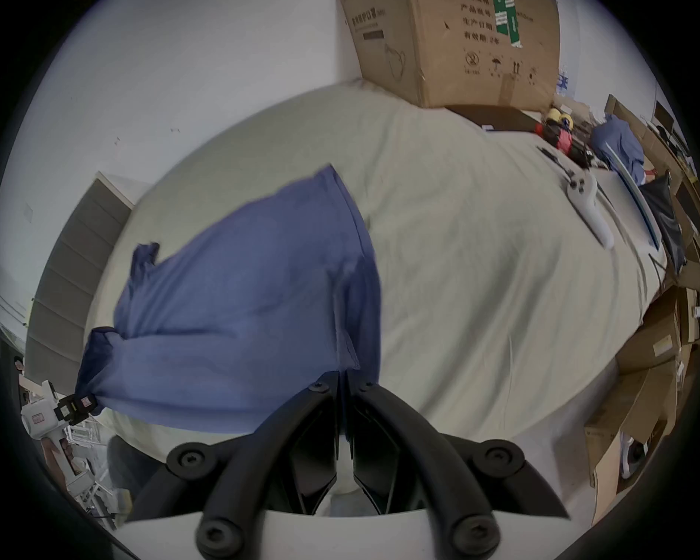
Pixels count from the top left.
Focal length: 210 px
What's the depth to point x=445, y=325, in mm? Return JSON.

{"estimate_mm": 176}

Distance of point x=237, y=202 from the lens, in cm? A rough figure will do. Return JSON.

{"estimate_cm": 34}

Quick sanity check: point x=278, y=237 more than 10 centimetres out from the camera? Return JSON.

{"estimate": true}

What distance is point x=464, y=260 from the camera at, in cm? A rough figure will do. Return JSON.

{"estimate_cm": 20}

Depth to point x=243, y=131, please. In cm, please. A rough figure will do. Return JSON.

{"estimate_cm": 59}

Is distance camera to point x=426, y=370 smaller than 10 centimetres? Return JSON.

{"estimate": false}

